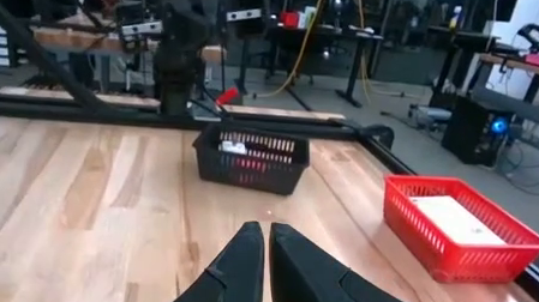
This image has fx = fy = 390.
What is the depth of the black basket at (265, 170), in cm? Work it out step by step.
True span ≈ 14.4 cm
Opposite edges: (195, 148), (303, 169)
Span in pixels = √((303 − 195)² + (169 − 148)²) = 110 px
Depth = focal length × true span / span in pixels = 390 × 14.4 / 110 = 51.1 cm
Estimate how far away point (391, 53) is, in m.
4.67
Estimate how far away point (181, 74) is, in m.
0.67
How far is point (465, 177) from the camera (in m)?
2.92
